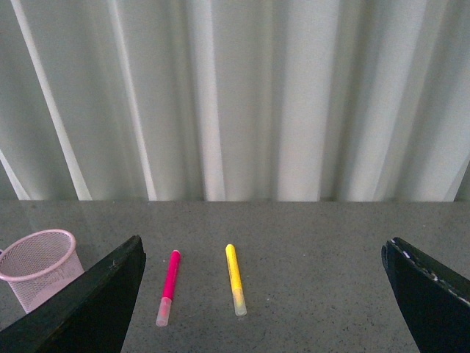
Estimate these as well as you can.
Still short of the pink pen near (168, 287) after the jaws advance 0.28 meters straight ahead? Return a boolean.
false
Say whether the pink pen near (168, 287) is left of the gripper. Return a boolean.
true
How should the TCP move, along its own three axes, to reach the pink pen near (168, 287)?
0.108 meters left, 0.283 meters down and 0.216 meters forward
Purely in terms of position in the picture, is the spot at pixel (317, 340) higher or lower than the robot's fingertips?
lower
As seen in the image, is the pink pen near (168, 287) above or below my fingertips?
below
